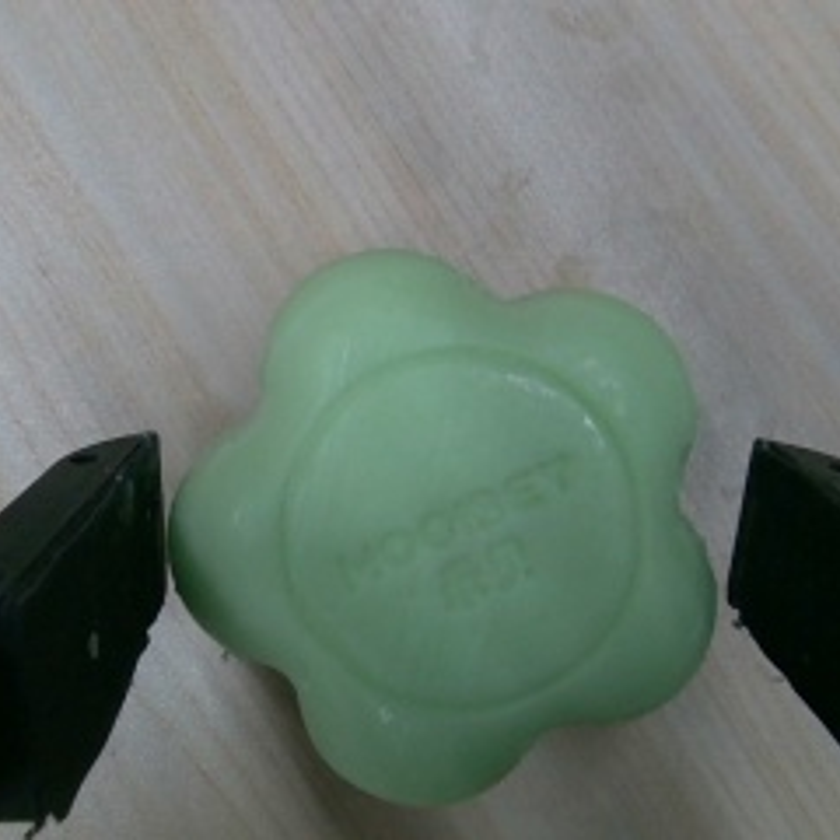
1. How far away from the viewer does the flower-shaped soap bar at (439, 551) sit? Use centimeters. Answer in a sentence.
From where the picture was taken, the flower-shaped soap bar at (439, 551) is about 8.2 cm away.
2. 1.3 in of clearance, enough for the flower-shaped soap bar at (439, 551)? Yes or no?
No
